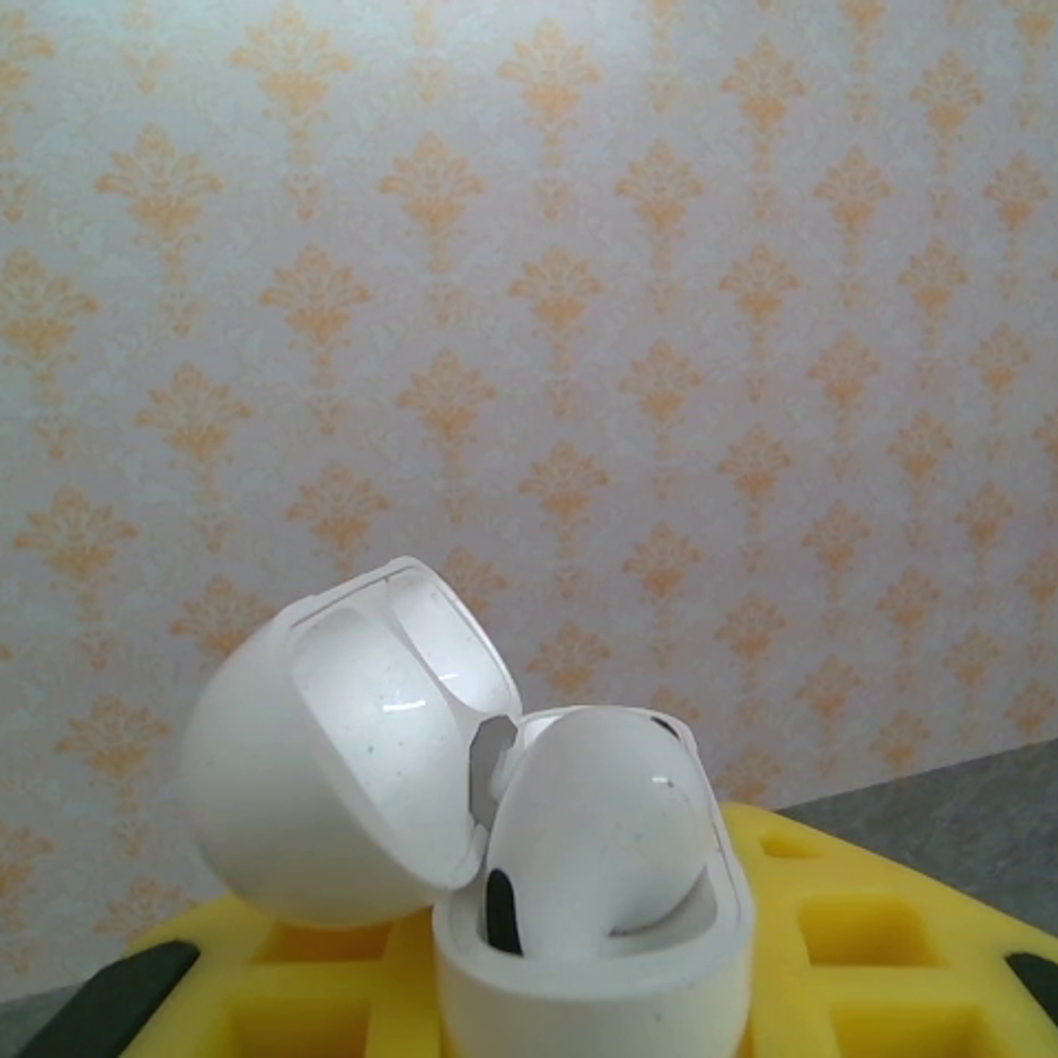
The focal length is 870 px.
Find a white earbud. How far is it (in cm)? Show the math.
Position in the image: (605, 821)
Edge pixels: (492, 834), (715, 834)
Span in the image = 715 - 492 = 223 px
Actual span: about 1.6 cm
Distance from the camera = focal length * actual span / span in the image = 870 * 1.6 / 223 = 6.2 cm
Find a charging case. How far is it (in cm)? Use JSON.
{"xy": [336, 810], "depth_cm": 5.0}
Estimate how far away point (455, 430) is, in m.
0.538
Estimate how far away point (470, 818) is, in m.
0.062
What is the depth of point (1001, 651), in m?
0.740
